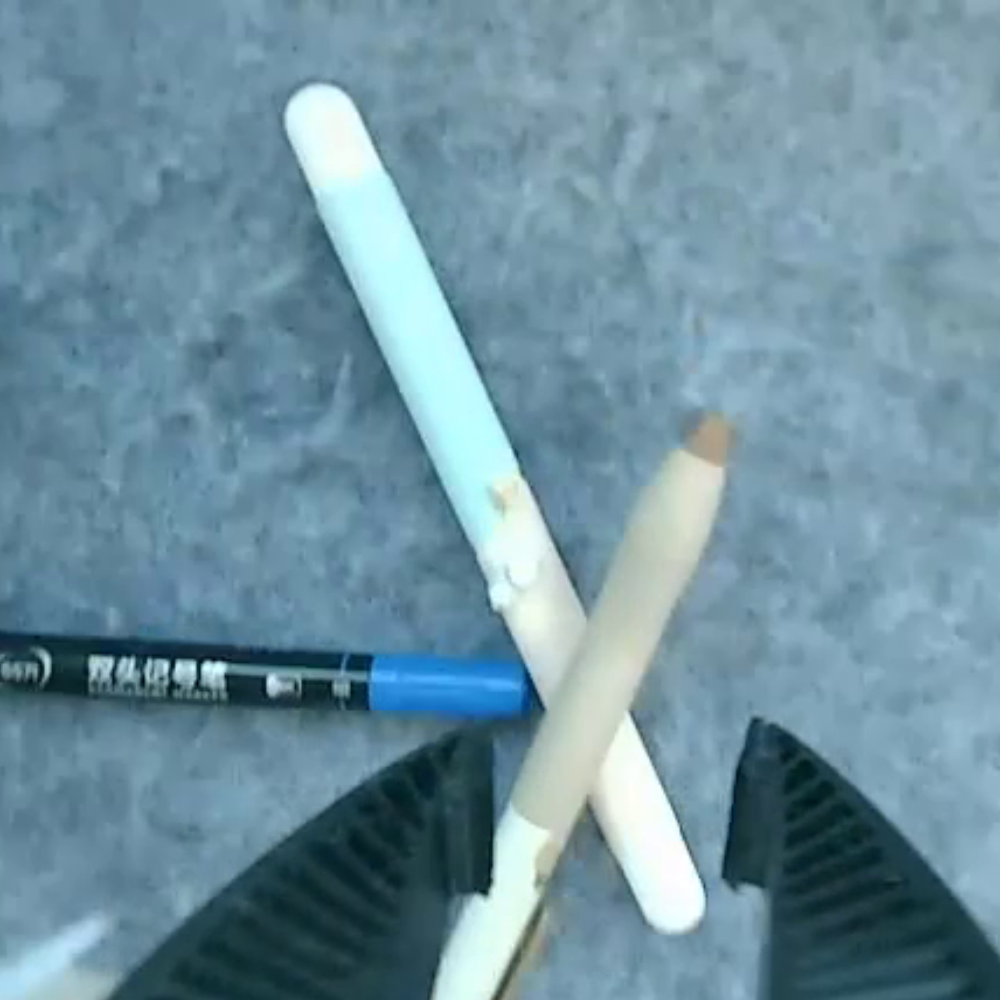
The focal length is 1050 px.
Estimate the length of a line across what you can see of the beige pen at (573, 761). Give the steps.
True size ≈ 1.2 cm
Endpoints: (531, 743), (597, 772)
Size in the image = √((597 − 531)² + (772 − 743)²) = 72 px
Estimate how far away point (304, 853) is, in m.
0.104
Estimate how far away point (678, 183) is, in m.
0.162
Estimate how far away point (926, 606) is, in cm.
16.8
